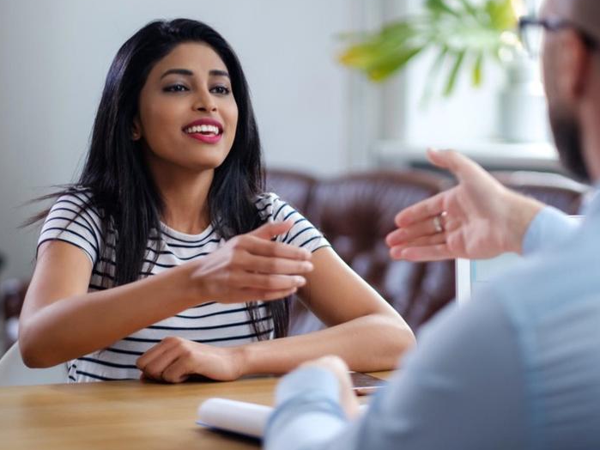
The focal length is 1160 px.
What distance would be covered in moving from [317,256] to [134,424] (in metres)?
0.67

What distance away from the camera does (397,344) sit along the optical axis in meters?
1.86

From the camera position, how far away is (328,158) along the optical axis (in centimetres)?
491

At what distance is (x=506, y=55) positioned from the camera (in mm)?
4416

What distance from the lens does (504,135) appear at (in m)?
4.55

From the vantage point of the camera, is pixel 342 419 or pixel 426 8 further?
pixel 426 8

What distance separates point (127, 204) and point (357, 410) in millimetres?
963

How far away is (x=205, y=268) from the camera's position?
1.60 m

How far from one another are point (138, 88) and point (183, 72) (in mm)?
87

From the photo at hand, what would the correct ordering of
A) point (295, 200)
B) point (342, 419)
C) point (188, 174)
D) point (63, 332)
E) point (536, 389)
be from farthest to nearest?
point (295, 200)
point (188, 174)
point (63, 332)
point (342, 419)
point (536, 389)

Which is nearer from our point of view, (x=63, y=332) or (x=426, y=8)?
(x=63, y=332)

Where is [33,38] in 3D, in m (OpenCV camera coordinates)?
(-1.11, -0.78, 4.87)

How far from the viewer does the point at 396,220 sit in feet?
5.15

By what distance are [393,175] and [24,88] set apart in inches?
78.5

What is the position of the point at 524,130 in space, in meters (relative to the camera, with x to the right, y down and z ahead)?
(0.86, -0.36, 4.42)

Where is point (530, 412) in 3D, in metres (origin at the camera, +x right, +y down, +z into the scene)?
(0.17, 0.14, 0.86)

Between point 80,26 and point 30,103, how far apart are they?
50 centimetres

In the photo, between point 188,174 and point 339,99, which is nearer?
point 188,174

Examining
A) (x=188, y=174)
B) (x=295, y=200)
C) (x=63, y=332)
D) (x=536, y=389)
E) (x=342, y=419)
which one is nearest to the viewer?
(x=536, y=389)

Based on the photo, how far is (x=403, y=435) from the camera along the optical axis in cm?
89

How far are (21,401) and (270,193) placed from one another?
0.78m

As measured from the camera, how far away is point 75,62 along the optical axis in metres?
4.63

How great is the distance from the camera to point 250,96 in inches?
83.9
